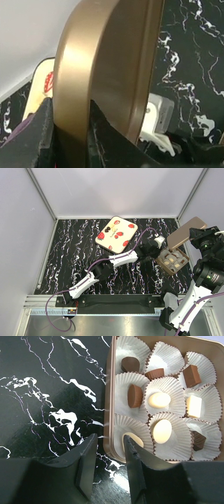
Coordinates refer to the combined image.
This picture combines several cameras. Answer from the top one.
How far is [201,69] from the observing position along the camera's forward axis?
0.66 m

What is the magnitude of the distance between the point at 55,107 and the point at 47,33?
0.78 meters

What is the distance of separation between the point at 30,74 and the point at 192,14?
469 millimetres

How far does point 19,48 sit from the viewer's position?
87.3 centimetres

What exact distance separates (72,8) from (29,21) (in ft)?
0.36

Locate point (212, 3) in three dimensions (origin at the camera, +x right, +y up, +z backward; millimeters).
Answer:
(198, 160, -696)

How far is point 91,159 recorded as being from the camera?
0.280ft

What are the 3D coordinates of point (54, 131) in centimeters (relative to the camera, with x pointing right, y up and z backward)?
(-1.8, -1.5, -10.9)

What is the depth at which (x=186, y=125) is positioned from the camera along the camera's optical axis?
0.63m

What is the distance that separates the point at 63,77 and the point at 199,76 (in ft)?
1.89

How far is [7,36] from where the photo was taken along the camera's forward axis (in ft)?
2.72

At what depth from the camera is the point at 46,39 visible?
88.0 centimetres

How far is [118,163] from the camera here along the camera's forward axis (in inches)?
3.09

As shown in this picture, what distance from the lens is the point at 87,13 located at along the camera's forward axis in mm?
112

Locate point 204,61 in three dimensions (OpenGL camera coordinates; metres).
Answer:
(0.170, 0.043, -0.659)

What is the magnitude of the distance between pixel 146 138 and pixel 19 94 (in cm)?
58.2

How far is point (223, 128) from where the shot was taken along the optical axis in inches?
23.42
